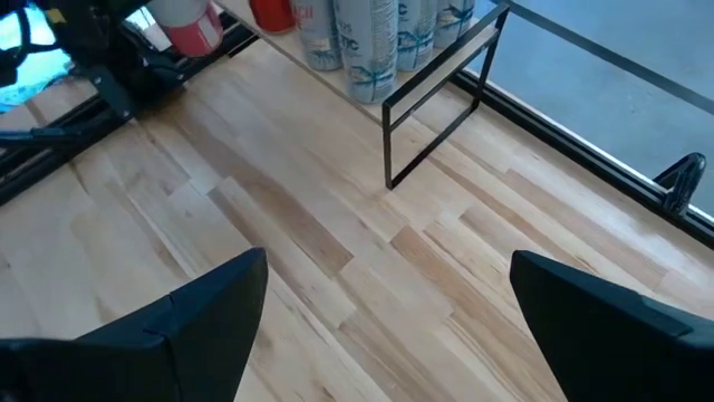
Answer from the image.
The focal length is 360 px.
Prompt: Loading items starting from the right side of the image, is the red can at pixel 271,16 loaded before or after the canned beverage at pixel 447,20?
Response: After.

Prompt: Going sideways from the left border of the picture to the red can at pixel 271,16, would the path cross the canned beverage at pixel 447,20's horizontal position?
Response: No.

